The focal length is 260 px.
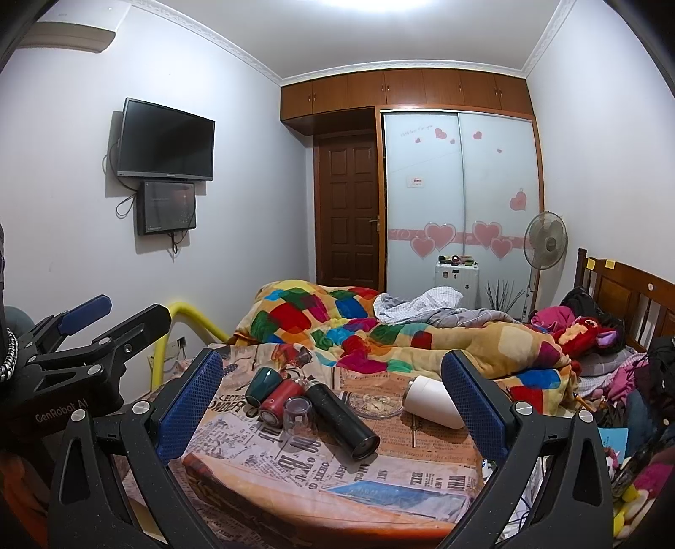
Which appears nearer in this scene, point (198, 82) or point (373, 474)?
point (373, 474)

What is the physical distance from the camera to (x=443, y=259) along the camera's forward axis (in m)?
1.977

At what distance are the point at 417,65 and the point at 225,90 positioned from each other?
1.736m

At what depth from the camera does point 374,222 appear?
2897mm

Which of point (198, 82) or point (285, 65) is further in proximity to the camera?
point (285, 65)

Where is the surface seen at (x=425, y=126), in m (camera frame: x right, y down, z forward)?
(0.866, -1.373, 1.940)

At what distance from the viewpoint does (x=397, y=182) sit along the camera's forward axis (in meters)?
2.166

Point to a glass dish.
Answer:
[376, 403]

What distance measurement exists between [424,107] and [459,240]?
4.106 feet

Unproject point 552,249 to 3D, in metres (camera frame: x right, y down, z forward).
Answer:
(1.573, -0.212, 1.335)

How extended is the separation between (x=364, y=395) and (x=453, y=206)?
1.995 meters

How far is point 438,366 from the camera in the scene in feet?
2.525

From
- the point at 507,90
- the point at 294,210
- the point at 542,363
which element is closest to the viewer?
the point at 542,363

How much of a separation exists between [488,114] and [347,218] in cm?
196.5

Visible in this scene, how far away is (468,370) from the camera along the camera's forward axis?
97 mm

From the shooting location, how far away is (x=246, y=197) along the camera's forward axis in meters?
2.005

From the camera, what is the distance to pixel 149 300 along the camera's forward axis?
3.966ft

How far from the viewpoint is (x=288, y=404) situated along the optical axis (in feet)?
1.460
